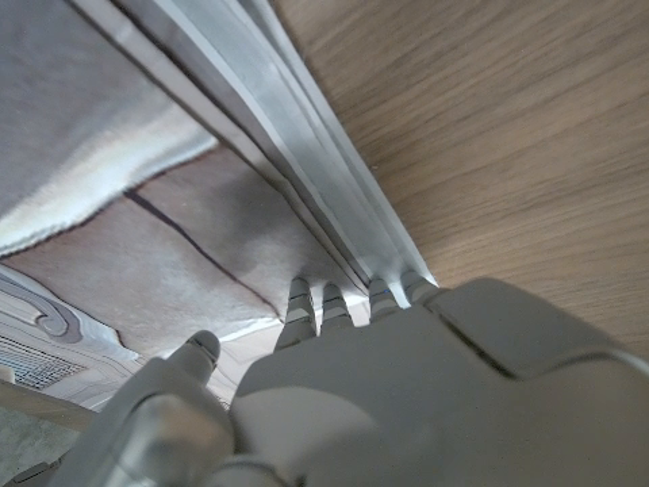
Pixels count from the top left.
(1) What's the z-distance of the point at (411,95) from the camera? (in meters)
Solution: Approx. 0.130 m.
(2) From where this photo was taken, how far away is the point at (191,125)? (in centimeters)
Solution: Approx. 11.8 cm.
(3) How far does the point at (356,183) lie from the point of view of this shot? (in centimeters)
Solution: Approx. 14.6 cm.
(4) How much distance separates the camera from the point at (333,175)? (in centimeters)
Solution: Approx. 14.1 cm.
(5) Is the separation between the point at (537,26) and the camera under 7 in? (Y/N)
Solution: Y.
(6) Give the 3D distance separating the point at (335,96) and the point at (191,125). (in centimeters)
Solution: Approx. 6.1 cm.
